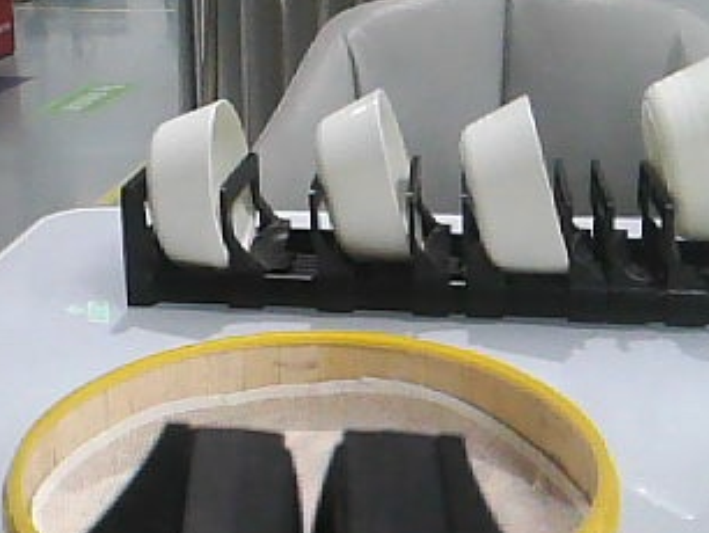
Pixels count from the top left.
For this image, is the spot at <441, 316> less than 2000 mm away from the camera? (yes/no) Yes
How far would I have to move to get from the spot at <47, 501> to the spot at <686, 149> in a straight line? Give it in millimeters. 428 mm
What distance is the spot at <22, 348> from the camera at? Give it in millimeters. 671 mm
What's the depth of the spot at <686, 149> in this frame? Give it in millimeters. 679 mm
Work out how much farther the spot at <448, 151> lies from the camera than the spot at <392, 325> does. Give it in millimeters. 337 mm
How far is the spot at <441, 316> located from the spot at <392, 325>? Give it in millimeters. 33 mm
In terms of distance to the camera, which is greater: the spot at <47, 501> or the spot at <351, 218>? The spot at <351, 218>
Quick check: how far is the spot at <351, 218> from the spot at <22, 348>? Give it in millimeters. 215 mm
